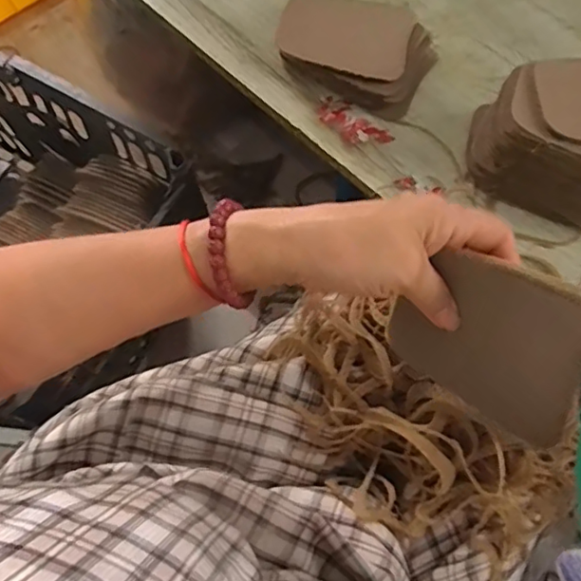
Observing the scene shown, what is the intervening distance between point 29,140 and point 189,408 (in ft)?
2.176

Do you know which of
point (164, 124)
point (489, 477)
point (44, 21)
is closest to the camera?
point (489, 477)

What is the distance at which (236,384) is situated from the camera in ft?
1.479

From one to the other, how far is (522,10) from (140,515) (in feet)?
1.879

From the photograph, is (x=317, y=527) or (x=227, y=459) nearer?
(x=317, y=527)

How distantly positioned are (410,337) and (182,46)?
790mm

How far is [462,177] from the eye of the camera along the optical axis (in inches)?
19.88

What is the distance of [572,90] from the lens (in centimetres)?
42.8

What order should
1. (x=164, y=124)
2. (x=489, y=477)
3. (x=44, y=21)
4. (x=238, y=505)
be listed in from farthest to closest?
(x=44, y=21) > (x=164, y=124) > (x=489, y=477) > (x=238, y=505)

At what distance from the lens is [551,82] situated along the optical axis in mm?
434

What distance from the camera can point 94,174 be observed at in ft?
2.419

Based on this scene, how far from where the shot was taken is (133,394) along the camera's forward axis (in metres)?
0.440

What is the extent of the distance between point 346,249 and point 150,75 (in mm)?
886

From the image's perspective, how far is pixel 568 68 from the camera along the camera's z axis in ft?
1.450

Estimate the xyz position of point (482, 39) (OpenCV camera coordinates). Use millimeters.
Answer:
(186, -243, 553)

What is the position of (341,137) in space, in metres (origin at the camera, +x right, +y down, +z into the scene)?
(0.046, -0.137, 0.518)

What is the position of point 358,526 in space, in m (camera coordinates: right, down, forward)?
(0.048, 0.164, 0.409)

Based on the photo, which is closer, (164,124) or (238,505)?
(238,505)

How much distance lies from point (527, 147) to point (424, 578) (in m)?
0.327

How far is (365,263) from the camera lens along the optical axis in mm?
289

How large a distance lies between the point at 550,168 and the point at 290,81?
24.5 cm

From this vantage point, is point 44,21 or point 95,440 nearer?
point 95,440

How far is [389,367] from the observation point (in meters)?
0.434
